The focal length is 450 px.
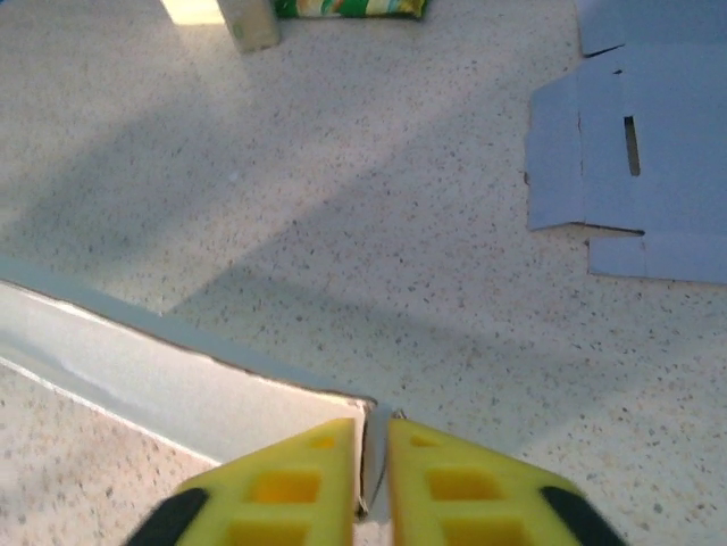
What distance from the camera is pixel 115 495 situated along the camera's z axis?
236 millimetres

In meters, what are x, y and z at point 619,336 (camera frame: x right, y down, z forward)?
(0.138, 0.032, 0.240)

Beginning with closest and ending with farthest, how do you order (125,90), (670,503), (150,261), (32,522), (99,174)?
(670,503), (32,522), (150,261), (99,174), (125,90)

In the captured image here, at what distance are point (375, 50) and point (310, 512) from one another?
16.20 inches

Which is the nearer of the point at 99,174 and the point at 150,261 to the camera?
the point at 150,261

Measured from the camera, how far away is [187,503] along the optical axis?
61mm

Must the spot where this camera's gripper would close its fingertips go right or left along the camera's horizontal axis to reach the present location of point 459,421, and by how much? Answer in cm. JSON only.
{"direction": "right", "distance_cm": 4.8}

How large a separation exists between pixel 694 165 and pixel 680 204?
1.23 inches

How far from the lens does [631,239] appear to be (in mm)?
256

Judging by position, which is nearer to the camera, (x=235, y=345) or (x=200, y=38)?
(x=235, y=345)

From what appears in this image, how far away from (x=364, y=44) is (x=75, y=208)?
11.14 inches

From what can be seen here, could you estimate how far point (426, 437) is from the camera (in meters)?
0.082

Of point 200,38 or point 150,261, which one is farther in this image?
point 200,38

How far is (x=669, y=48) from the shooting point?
1.033 feet

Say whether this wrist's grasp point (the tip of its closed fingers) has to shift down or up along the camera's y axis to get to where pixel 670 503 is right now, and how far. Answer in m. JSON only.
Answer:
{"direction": "down", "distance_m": 0.068}

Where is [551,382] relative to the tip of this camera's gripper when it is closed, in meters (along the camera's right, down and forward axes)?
(0.097, 0.021, 0.140)

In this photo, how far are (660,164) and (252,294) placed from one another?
0.268m

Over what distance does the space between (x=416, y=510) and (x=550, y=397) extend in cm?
19.5

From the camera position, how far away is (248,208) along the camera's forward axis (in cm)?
32.4

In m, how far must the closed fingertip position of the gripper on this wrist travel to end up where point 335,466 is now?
0.024

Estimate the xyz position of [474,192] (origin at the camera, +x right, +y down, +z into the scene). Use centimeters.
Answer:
(7.4, -5.8, 30.2)

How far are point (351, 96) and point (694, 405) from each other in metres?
0.315

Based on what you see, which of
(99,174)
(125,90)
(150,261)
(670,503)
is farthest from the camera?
(125,90)

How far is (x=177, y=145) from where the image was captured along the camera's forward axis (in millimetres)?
371

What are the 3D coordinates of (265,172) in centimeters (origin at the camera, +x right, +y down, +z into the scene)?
(-7.6, -8.0, 34.0)

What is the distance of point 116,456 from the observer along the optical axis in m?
0.246

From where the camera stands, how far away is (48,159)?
0.387 metres
